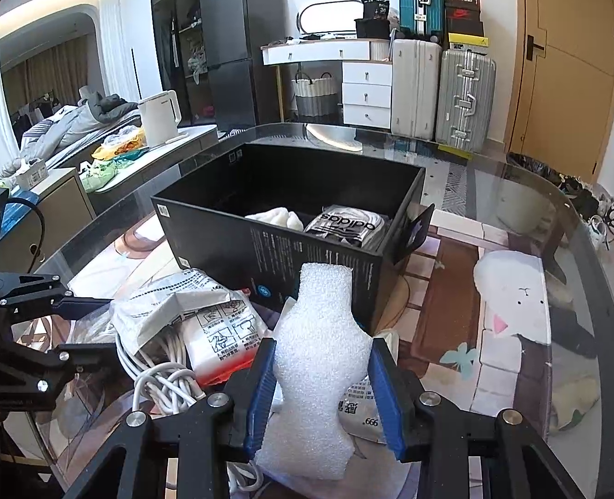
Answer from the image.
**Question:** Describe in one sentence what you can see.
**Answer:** Two dark gripper fingers are around a pale, textured object at a clear-topped table with an open container, packets and white cables, while suitcases, drawers and a bed are visible in the room behind.

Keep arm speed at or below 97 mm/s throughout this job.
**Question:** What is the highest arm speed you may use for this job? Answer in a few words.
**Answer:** 97 mm/s

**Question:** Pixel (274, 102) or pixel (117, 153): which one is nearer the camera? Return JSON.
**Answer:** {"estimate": "pixel (117, 153)"}

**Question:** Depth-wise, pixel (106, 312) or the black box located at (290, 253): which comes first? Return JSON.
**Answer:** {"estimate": "black box located at (290, 253)"}

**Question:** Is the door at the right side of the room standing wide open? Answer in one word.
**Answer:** No

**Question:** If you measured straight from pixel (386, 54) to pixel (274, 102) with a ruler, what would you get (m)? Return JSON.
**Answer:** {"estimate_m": 1.057}

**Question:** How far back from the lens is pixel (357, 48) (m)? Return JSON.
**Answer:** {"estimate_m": 1.484}

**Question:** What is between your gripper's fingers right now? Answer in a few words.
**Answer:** A white, rough-textured, bottle-shaped object

